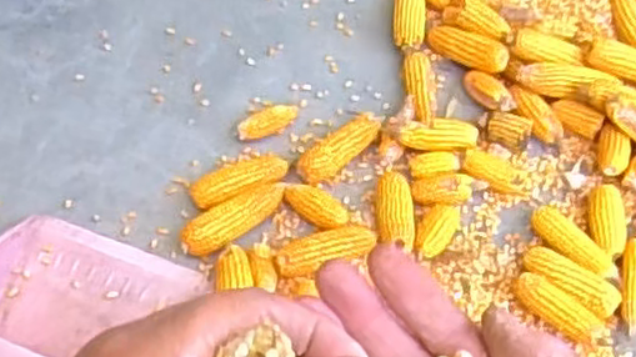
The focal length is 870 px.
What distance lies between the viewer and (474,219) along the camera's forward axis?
1.132 m

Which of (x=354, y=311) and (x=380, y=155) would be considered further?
(x=380, y=155)

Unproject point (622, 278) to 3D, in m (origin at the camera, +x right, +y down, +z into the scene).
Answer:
(0.380, 0.125, 1.049)

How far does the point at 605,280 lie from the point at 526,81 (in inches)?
12.33

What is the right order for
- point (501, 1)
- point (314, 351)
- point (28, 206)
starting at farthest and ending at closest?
point (501, 1) > point (28, 206) > point (314, 351)

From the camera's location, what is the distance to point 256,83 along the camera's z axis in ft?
4.165

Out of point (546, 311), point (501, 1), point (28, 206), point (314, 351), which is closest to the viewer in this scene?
point (314, 351)

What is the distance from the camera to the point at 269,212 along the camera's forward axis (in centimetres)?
112.6

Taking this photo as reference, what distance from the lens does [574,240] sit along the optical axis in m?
1.070

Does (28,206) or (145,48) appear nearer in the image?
(28,206)

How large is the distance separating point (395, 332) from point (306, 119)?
3.044 feet

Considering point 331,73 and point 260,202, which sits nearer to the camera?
point 260,202

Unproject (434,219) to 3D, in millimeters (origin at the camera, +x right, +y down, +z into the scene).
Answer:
(152, 53, 1122)

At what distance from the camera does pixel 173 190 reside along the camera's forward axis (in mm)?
1175

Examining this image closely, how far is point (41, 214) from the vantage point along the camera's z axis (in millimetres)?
1154

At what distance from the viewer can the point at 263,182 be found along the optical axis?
45.12 inches

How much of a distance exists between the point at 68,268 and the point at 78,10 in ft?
1.425

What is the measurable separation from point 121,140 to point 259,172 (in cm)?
20.7

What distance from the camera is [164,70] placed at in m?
1.290

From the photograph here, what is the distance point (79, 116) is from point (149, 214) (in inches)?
7.75

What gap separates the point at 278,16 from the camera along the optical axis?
52.80 inches

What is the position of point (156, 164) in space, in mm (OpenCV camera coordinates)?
(-217, -19, 1201)

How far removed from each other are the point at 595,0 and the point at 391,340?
3.608 ft
